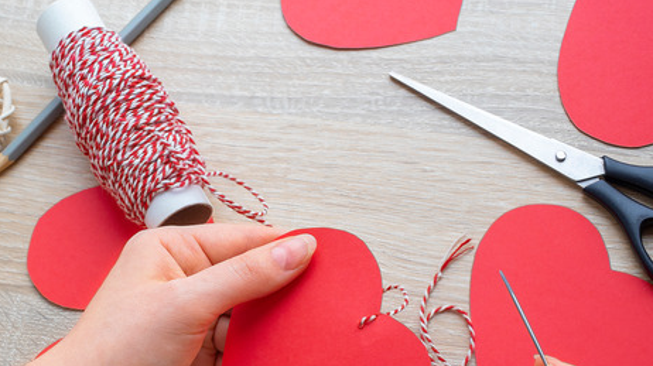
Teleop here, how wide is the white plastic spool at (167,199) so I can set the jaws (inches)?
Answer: 1.1in
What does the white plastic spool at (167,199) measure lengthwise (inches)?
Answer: 4.4in
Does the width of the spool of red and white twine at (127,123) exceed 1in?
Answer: yes
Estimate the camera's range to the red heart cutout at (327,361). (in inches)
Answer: 14.7in
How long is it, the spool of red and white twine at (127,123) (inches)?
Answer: 4.4in
